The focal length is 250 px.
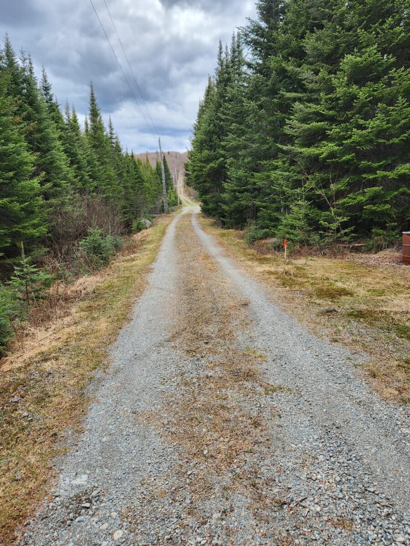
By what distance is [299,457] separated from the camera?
2598mm

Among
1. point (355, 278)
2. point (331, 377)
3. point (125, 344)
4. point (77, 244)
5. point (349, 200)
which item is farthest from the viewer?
point (77, 244)

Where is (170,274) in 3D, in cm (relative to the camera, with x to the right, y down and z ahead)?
(-139, 6, 1005)

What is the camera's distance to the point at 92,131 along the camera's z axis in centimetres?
3153

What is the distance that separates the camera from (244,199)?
1680cm

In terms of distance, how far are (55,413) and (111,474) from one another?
141 cm

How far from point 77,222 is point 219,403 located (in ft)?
42.9

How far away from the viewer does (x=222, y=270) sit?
10.1 m

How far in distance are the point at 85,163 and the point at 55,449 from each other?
26416mm

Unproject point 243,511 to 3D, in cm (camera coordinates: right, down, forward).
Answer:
(34, 206, 215)

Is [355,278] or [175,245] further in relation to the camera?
[175,245]

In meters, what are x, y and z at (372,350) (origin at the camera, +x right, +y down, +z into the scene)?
(2.86, 1.32, 4.26)

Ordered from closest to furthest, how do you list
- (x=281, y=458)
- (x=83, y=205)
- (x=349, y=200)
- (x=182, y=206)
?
(x=281, y=458)
(x=349, y=200)
(x=83, y=205)
(x=182, y=206)

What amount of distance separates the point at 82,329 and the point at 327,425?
523 centimetres

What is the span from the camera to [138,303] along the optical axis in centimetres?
738

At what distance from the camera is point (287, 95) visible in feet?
35.5

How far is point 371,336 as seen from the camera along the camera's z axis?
4.62 metres

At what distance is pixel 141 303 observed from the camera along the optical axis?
24.1 feet

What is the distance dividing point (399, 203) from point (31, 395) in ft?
42.0

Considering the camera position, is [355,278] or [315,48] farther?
[315,48]

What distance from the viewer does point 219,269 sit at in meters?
10.3

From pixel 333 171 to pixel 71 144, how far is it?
22.7m
